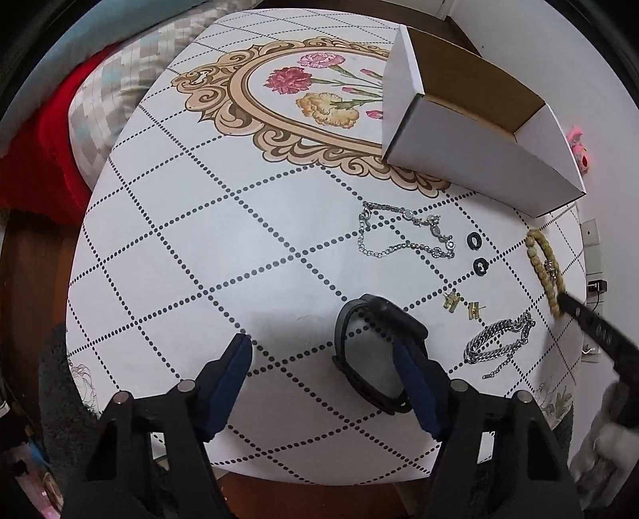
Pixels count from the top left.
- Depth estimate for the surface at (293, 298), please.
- Around 14.6 centimeters.
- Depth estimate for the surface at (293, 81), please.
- Around 17.6 centimeters.
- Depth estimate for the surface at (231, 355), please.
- Around 9.1 centimeters.
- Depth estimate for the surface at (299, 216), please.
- Around 15.4 centimeters.
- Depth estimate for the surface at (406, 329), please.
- Around 12.1 centimeters.
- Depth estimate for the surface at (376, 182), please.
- Around 16.3 centimeters.
